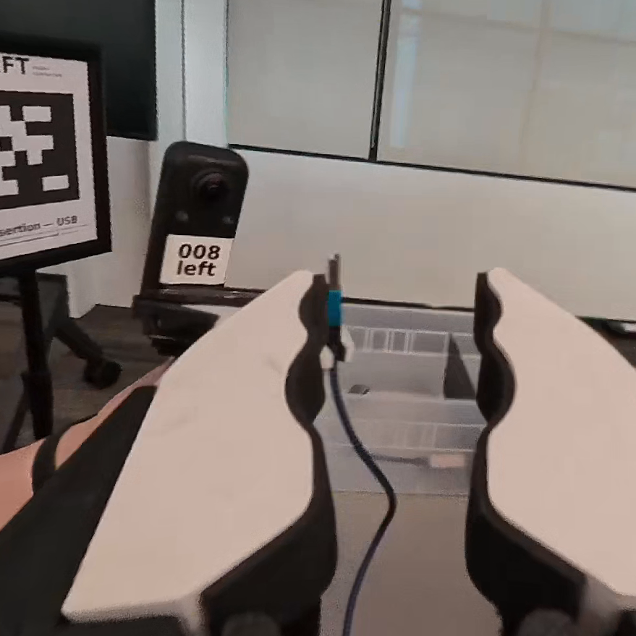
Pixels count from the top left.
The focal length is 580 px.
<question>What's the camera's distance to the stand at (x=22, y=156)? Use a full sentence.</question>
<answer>The stand at (x=22, y=156) has a depth from the camera of 33.4 inches.</answer>
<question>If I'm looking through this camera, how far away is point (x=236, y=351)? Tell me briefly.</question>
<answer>The camera is separated from point (x=236, y=351) by 4.1 inches.</answer>
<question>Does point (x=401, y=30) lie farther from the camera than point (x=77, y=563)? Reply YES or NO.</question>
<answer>YES.</answer>
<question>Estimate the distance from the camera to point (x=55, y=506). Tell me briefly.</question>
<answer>The distance from the camera to point (x=55, y=506) is 3.2 inches.</answer>
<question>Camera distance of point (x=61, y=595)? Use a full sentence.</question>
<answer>As far as I can tell, point (x=61, y=595) is 2.7 inches from the camera.</answer>
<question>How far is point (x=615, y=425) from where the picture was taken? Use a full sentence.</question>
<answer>Relative to the camera, point (x=615, y=425) sits at a depth of 3.1 inches.</answer>
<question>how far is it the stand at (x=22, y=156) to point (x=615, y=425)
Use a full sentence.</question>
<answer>The estimated distance from point (x=615, y=425) to the stand at (x=22, y=156) is 35.7 inches.</answer>
